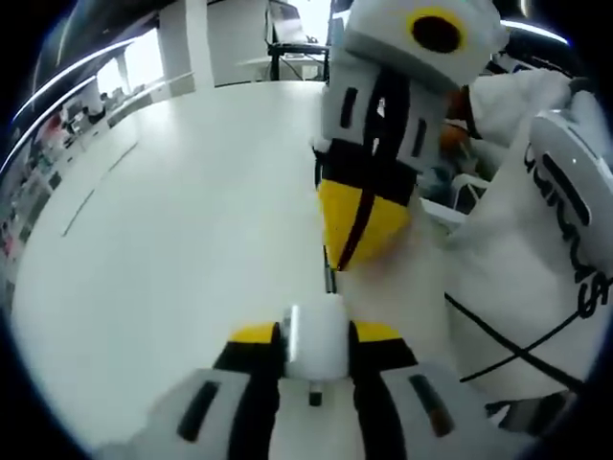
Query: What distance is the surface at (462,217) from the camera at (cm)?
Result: 44.0 centimeters.
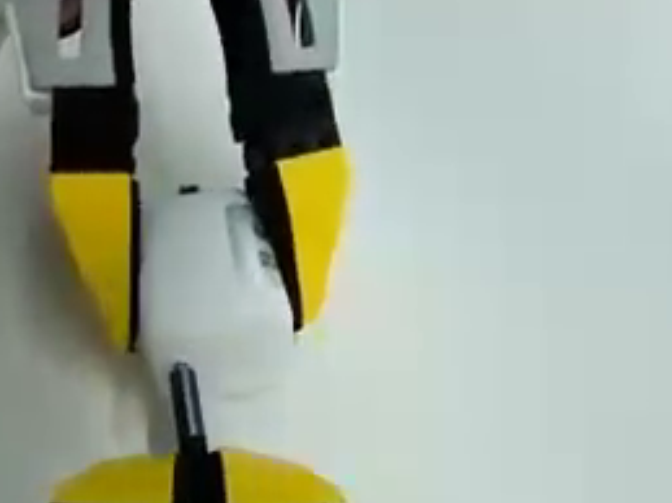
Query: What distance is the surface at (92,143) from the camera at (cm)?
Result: 12.4 centimeters.
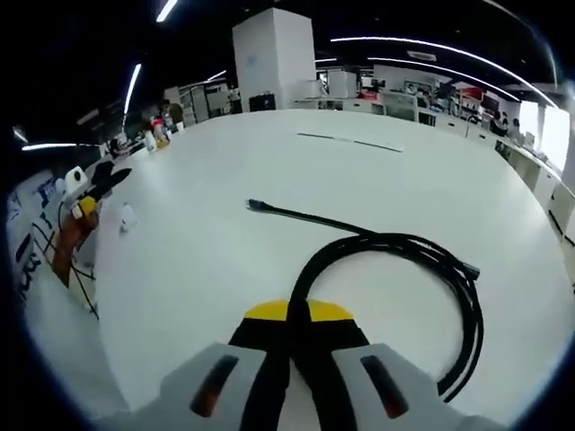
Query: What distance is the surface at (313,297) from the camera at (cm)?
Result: 13.2 centimeters.
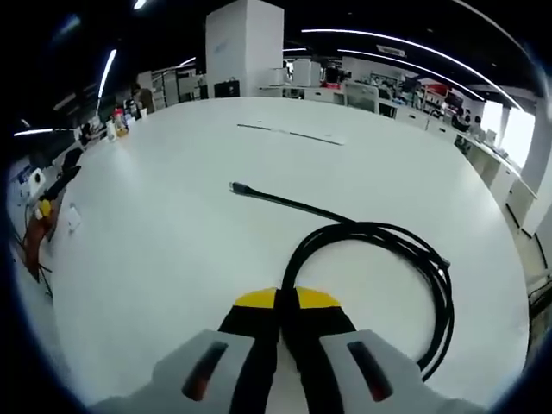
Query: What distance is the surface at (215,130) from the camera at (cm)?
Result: 44.0 centimeters.
